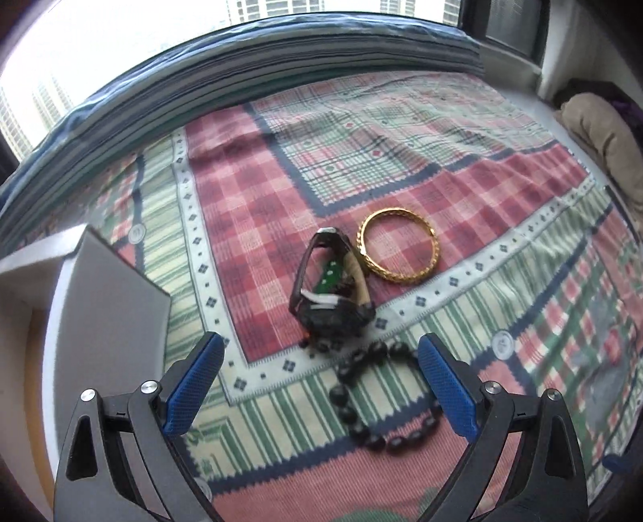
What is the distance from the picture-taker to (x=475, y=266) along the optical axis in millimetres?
170

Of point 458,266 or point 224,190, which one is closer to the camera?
point 458,266

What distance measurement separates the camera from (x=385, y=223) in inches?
7.64

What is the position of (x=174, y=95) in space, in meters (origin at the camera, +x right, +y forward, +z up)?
(-0.212, 0.253, 0.250)

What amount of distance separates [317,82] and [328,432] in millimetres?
430

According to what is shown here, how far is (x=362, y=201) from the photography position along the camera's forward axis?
0.678 feet

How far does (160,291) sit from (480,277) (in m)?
0.24

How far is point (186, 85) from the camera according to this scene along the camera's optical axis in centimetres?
25.1

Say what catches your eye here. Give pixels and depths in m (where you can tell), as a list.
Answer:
- black bead bracelet (382, 398)
- folded blue blanket (281, 52)
- white box wall (117, 297): 0.110 m
- dark wristwatch (328, 289)
- gold bangle (398, 246)
- beige cushion (603, 137)

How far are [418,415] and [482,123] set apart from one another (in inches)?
15.53

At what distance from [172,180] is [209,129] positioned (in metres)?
0.09

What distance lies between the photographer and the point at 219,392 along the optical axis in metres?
0.14

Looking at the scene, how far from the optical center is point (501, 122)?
0.943ft

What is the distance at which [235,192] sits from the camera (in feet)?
0.73

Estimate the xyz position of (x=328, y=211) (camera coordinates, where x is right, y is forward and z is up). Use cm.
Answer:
(0.8, 20.4, 4.6)

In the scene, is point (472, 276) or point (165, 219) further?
point (165, 219)

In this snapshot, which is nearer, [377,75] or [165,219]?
[165,219]

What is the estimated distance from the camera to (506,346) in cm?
13.9
